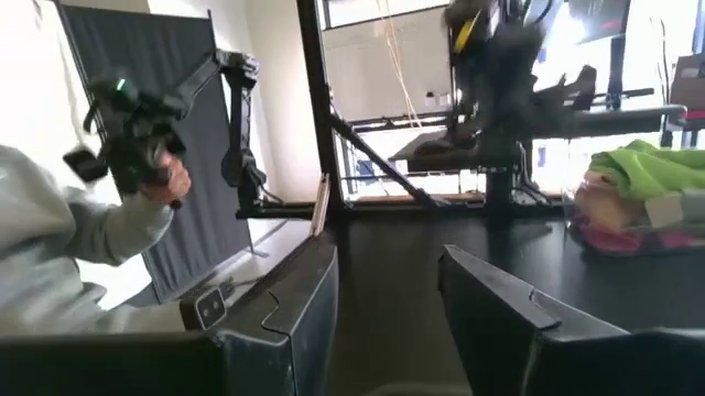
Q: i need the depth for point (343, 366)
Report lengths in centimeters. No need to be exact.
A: 36 cm
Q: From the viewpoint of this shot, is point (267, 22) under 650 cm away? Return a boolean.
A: true
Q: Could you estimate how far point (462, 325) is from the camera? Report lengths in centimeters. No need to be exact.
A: 9 cm
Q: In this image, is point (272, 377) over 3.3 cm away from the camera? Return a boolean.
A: true
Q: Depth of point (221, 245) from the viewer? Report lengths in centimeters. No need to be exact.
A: 283 cm
